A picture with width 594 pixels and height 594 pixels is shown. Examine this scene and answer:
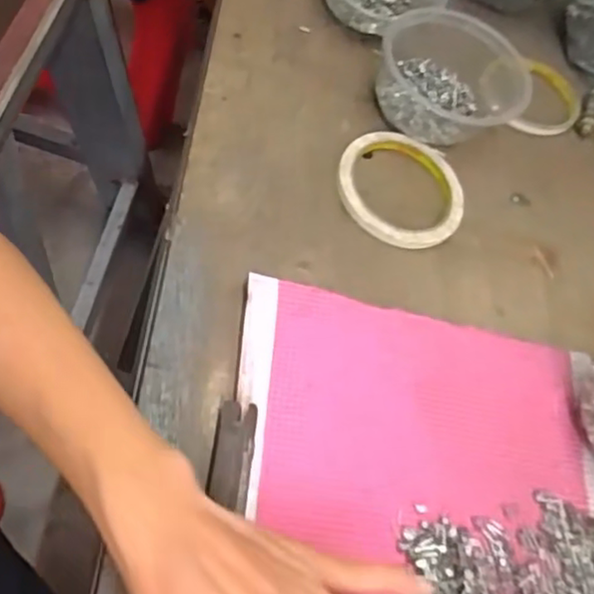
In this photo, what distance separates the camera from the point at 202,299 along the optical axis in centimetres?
43.6

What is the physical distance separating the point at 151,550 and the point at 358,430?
165 mm

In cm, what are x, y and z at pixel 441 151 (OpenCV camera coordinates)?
(11.3, -12.1, 54.2)

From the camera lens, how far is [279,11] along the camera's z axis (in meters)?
0.56

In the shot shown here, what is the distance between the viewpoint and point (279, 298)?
0.44m

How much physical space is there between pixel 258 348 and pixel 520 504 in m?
0.17

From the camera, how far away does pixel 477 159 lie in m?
0.56

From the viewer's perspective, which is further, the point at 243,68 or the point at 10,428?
the point at 10,428

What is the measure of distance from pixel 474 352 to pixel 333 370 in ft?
0.33

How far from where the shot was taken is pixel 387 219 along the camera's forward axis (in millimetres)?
501

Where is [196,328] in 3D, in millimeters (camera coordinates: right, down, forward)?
(-67, 19, 428)

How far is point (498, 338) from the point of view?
486 mm

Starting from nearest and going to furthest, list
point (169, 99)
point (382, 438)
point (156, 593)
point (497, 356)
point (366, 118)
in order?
1. point (156, 593)
2. point (382, 438)
3. point (497, 356)
4. point (366, 118)
5. point (169, 99)

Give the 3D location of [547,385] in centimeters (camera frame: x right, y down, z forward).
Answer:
(15.6, 5.1, 48.4)

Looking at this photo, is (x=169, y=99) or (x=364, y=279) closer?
(x=364, y=279)

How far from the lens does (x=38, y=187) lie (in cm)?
111.5

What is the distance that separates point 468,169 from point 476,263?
0.08 m

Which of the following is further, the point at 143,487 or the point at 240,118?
the point at 240,118

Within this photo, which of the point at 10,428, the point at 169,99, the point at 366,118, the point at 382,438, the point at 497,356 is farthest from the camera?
the point at 169,99

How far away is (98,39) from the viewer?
27.01 inches

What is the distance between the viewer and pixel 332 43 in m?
0.57

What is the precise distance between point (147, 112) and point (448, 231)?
973 mm

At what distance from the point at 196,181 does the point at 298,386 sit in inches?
6.28
